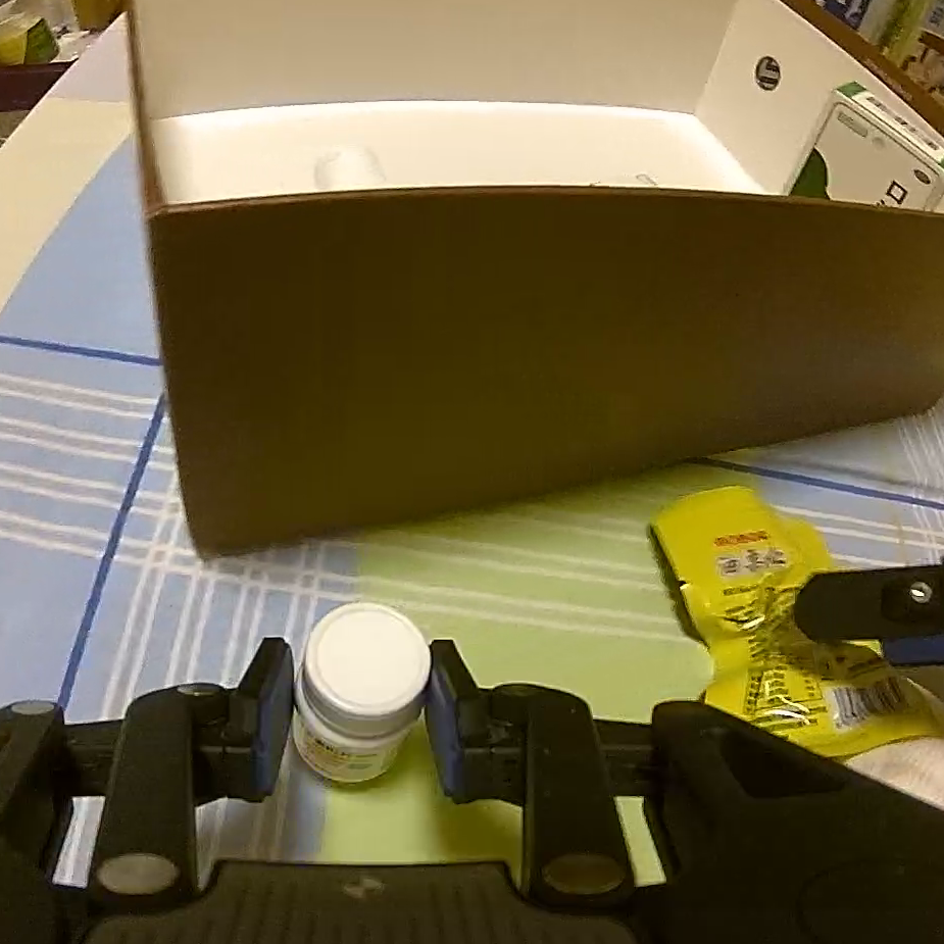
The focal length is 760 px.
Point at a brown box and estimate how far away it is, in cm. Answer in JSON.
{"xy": [525, 272], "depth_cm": 15.0}
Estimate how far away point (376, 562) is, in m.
0.223
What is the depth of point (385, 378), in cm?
16.8
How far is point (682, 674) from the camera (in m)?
0.211
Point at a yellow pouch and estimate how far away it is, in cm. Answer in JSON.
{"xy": [740, 562], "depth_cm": 21.8}
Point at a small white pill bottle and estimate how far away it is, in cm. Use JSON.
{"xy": [366, 663], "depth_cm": 13.5}
